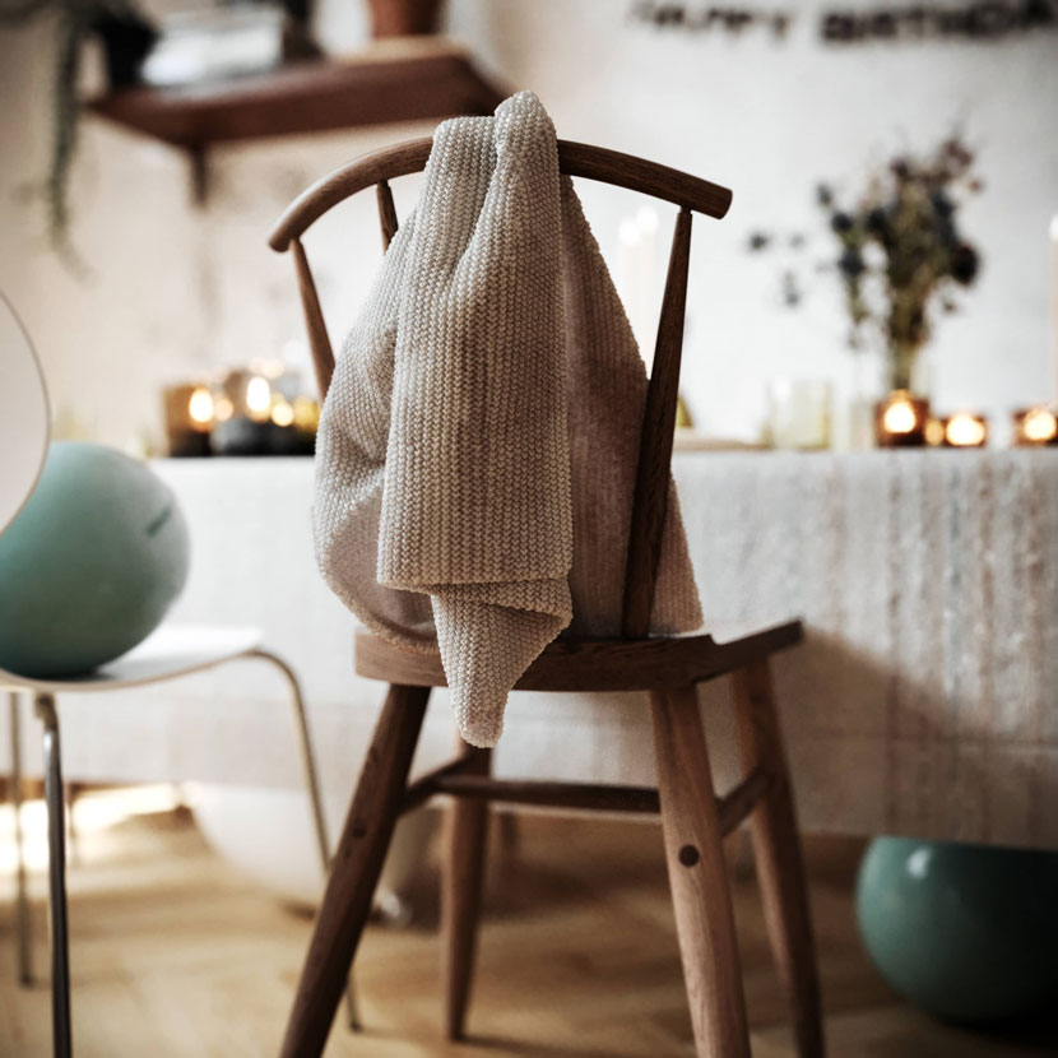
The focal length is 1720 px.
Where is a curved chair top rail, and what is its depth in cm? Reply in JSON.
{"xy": [566, 163], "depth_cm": 169.6}
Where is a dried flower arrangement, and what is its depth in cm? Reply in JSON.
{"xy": [896, 251], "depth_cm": 249.5}
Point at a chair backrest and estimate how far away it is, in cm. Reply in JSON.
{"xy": [667, 324], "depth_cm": 170.9}
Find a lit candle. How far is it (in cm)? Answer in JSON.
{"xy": [188, 418], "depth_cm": 263.3}
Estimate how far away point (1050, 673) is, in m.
2.095
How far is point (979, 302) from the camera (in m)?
3.290
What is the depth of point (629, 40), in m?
3.513
